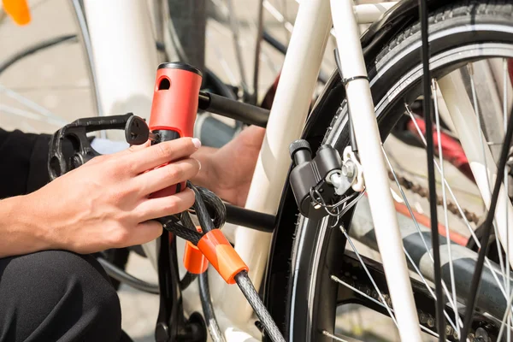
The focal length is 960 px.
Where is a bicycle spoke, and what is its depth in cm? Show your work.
Position in the image: (444, 200)
Edges: (433, 79), (457, 332)
Span in the image = sqrt((457 - 433)^2 + (332 - 79)^2) = 254 px
Actual span ≈ 24.6 cm
Depth = focal length * actual span / span in the image = 960 * 24.6 / 254 = 93.0 cm
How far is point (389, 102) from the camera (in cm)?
96.2
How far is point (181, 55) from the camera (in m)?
1.690
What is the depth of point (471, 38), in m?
0.868
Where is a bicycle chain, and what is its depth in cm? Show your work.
Position in the image: (439, 200)
Edges: (388, 173), (478, 221)
Span in the image = sqrt((478 - 388)^2 + (221 - 173)^2) = 102 px
Actual span ≈ 16.6 cm
Depth = focal length * actual span / span in the image = 960 * 16.6 / 102 = 156.2 cm
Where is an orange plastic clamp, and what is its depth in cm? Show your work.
Position in the image: (221, 255)
Edges: (205, 233), (236, 274)
Span in the image = sqrt((236 - 205)^2 + (274 - 233)^2) = 51 px
Actual span ≈ 5.1 cm
Depth = focal length * actual span / span in the image = 960 * 5.1 / 51 = 96.0 cm
